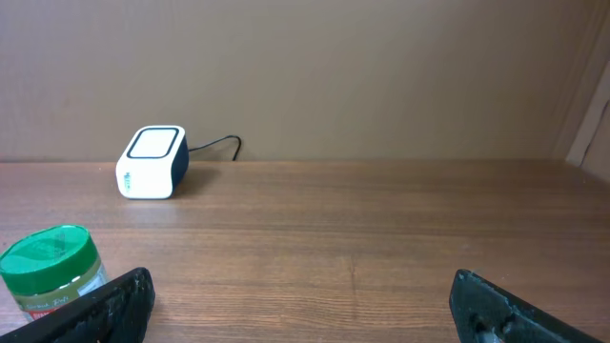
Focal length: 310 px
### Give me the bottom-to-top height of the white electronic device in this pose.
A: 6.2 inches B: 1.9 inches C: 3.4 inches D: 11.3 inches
C

